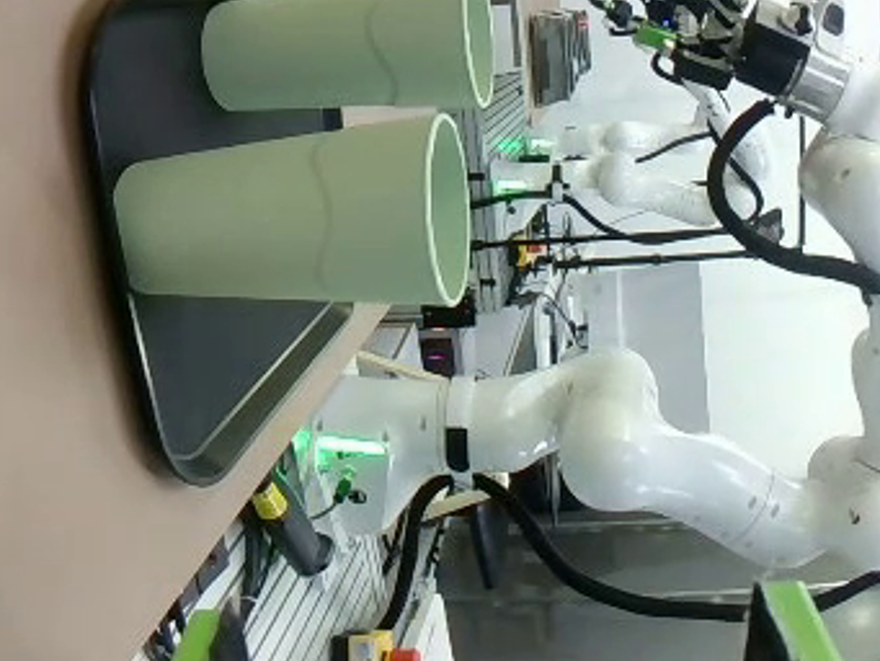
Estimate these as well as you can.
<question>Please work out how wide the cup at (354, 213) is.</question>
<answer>6.9 cm.</answer>
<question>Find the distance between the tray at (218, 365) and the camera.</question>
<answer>51.5 cm.</answer>
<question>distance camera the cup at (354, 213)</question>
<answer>37.8 cm.</answer>
